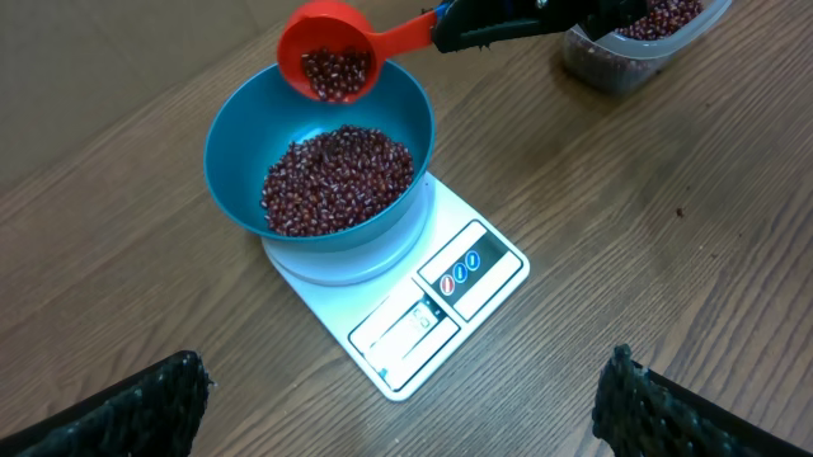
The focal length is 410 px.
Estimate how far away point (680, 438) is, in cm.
6.9
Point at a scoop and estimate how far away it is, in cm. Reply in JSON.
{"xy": [328, 26], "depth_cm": 24.6}
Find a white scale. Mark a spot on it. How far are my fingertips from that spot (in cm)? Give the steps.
Where the fingertips would meet: at (404, 375), depth ≈ 9.5 cm
White scale: at (402, 293), depth ≈ 32.0 cm
Forward = object depth − fingertip depth = 32.0 − 9.5 = 22.5 cm
Right of the fingertips ≈ -0.4 cm
Down from the fingertips ≈ 1.6 cm
Straight-line distance = √(forward² + right² + down²) = √(22.5² + (-0.4)² + 1.6²) = 22.6 cm
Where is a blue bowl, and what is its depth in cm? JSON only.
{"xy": [269, 118], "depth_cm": 34.8}
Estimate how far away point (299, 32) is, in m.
0.251
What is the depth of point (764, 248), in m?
0.332
